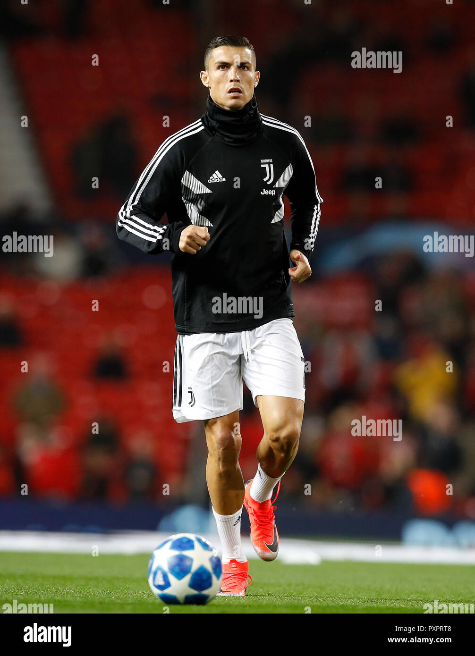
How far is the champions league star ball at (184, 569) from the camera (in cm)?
373.2
